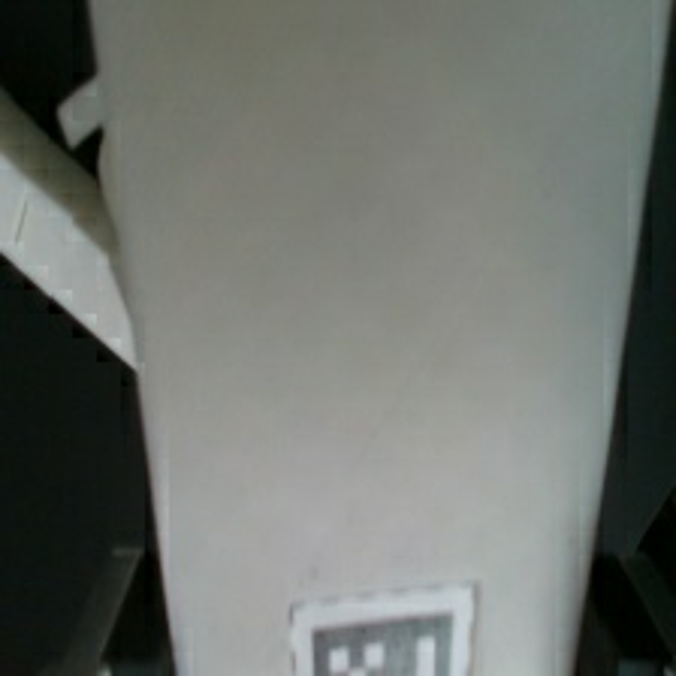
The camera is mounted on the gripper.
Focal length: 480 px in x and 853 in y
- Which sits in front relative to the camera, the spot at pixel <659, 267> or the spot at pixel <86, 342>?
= spot at pixel <86, 342>
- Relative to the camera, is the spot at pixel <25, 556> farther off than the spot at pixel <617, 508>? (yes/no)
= no
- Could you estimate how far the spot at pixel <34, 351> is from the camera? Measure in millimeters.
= 221
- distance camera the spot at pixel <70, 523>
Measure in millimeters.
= 242
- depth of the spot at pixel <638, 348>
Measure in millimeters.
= 269
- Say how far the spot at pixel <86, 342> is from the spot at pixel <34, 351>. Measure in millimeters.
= 23
